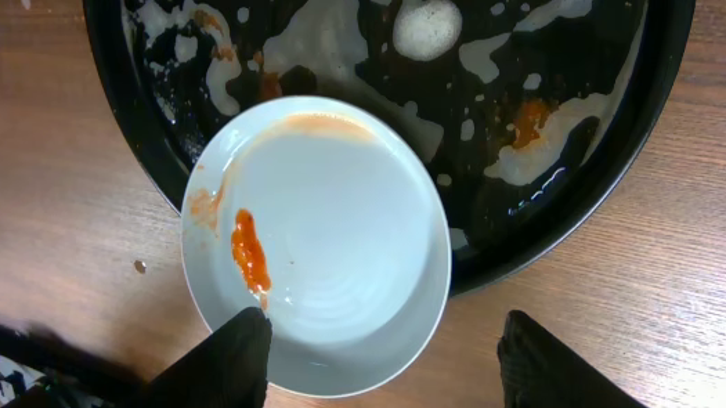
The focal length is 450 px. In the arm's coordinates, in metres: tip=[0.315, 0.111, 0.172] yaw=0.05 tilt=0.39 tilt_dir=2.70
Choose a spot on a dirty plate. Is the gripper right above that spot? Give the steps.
Dirty plate: pixel (317, 244)
Going straight down, the gripper lands at: (488, 157)
Error right in the image ≈ -0.104 m
Error up in the image ≈ -0.064 m
Image right, in the arm's axes = (cos(yaw), sin(yaw)) = (cos(0.05), sin(0.05)) = (0.999, 0.050)
Image up, in the arm's axes = (-sin(yaw), cos(yaw)) = (-0.050, 0.999)
Move = error right × image right + error up × image up = -0.104 × (0.999, 0.050) + (-0.064) × (-0.050, 0.999) = (-0.101, -0.069) m
New position = tip + move = (0.315, 0.111) + (-0.101, -0.069) = (0.214, 0.042) m
Distance to move = √((-0.101)² + (-0.069)²) = 0.122 m
Lined up (within 0.02 m)? 0.122 ≥ 0.02, so no
